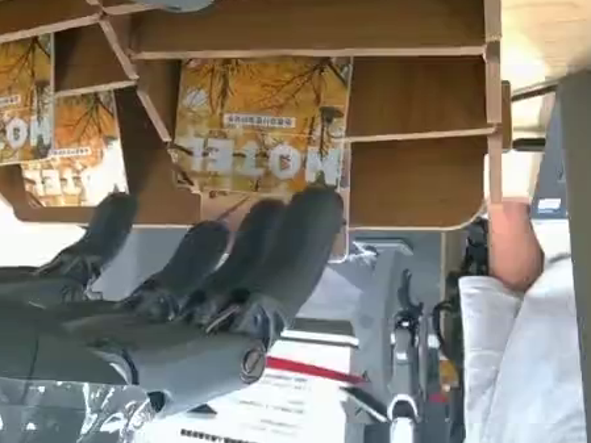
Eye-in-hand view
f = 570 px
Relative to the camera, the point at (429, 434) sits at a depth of 2.115 m.
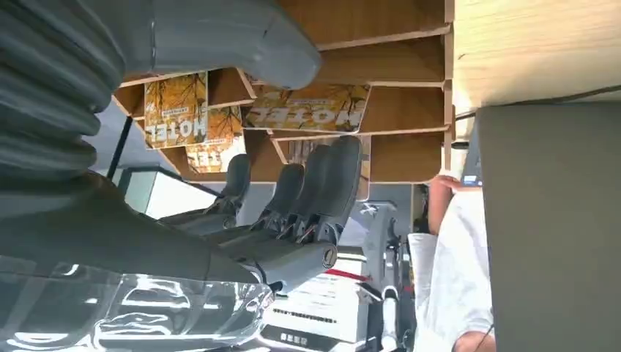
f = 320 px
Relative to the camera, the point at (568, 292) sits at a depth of 0.209 m.
